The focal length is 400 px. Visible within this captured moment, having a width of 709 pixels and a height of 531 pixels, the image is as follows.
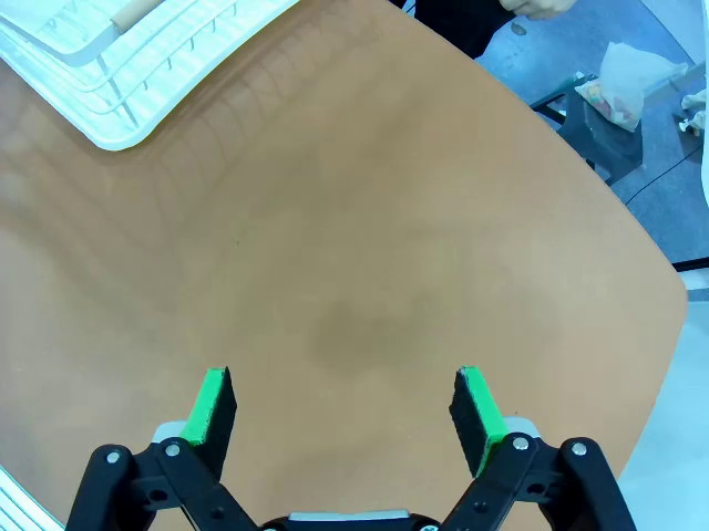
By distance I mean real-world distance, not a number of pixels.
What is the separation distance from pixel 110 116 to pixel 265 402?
0.893ft

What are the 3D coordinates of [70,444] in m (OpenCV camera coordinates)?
(-0.232, 0.139, 0.247)

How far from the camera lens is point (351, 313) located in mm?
300

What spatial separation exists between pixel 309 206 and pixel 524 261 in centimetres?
19.0

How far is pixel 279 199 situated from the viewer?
301 millimetres

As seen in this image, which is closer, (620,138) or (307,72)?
(307,72)

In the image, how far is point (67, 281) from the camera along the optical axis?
263mm

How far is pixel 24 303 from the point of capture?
0.829ft

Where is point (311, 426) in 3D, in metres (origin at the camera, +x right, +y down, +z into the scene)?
(-0.032, 0.115, 0.285)

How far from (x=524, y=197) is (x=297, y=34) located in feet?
0.842

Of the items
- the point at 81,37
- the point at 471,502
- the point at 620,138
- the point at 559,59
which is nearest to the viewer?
the point at 471,502

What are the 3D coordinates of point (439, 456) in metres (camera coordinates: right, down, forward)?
(0.068, 0.149, 0.298)

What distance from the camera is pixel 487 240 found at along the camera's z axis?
1.076 feet

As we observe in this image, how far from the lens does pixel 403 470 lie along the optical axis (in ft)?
0.959

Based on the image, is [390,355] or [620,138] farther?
[620,138]

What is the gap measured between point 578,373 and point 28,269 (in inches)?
19.64

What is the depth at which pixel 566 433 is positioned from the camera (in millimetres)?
321

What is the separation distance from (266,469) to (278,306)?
0.126m

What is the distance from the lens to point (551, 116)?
119.6 centimetres

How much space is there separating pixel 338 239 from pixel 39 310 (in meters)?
0.256

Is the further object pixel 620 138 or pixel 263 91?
pixel 620 138

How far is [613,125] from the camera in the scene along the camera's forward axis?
0.901 metres

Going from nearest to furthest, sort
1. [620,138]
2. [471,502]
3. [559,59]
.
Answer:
[471,502], [620,138], [559,59]
